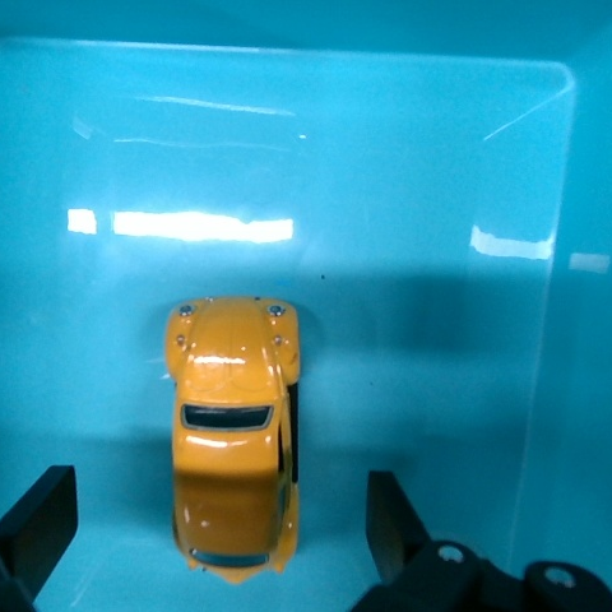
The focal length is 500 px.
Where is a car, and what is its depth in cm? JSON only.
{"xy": [231, 347], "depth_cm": 16.7}
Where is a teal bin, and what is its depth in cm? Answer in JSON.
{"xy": [426, 172], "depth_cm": 18.1}
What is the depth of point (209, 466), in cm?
16.2
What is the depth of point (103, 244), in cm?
19.2
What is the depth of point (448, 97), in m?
0.18
